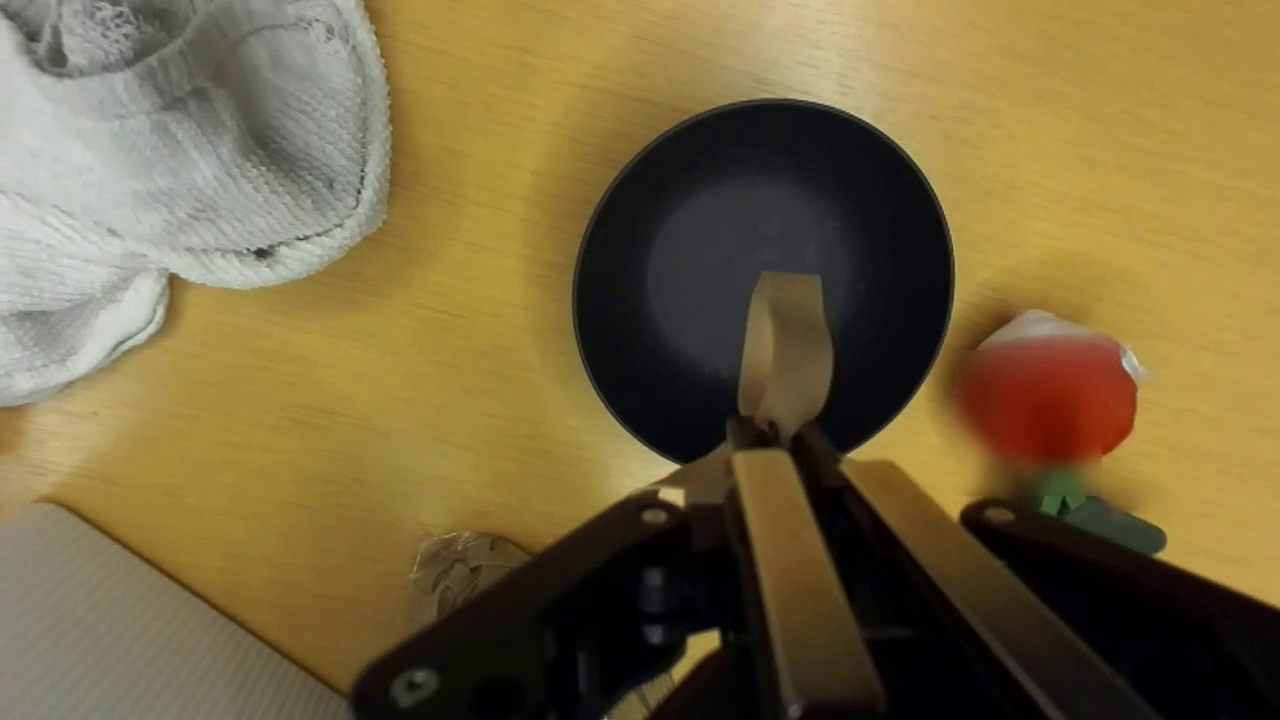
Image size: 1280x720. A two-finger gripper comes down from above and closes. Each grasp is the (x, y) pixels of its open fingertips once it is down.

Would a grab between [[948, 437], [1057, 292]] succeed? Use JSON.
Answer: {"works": false, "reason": "slips"}

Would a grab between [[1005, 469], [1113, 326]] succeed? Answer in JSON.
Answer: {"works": true}

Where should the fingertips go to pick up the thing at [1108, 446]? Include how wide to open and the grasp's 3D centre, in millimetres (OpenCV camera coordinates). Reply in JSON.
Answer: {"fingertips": [[993, 463], [1103, 319]], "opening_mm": 90, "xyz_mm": [208, 15, 378]}

